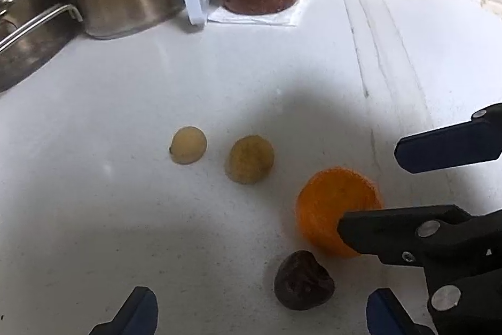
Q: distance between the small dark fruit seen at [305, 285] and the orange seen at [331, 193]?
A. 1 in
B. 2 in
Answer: B
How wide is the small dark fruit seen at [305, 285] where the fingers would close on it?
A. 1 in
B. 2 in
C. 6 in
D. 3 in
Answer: A
